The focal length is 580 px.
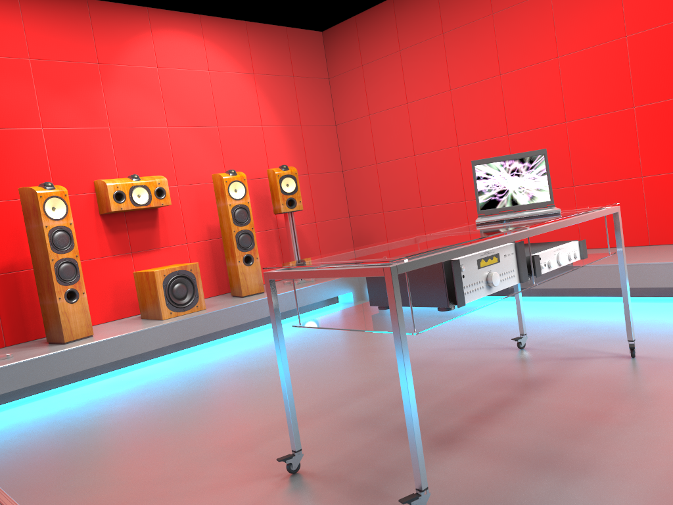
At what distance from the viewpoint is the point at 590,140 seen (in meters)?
4.41

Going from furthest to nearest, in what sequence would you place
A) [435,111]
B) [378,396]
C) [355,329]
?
[435,111] → [378,396] → [355,329]

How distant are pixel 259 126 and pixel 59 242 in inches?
95.0

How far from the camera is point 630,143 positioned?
4214mm

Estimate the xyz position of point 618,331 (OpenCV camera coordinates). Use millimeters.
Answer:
(1470, 410, 3043)

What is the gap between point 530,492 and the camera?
1.59 m

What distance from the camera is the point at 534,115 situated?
4.69 meters

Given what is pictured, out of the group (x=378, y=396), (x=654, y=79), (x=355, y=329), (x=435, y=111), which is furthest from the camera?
(x=435, y=111)

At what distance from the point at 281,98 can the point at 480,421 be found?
173 inches

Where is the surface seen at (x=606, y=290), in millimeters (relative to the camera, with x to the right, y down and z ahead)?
(1811, 253, 3902)

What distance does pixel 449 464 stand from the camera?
72.0 inches

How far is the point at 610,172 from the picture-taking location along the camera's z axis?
434cm

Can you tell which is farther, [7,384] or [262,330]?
[262,330]

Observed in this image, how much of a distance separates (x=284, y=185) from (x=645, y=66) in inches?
114

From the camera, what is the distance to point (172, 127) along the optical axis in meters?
4.97

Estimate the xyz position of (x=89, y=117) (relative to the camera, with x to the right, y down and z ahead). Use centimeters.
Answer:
(-190, -104, 448)

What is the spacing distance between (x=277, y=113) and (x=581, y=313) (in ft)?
11.5

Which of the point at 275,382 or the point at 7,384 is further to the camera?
the point at 7,384

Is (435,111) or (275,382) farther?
(435,111)

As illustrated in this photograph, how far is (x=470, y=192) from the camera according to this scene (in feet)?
17.2

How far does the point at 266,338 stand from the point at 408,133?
255 centimetres

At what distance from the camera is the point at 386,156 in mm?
5866

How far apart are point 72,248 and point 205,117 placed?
1.89m
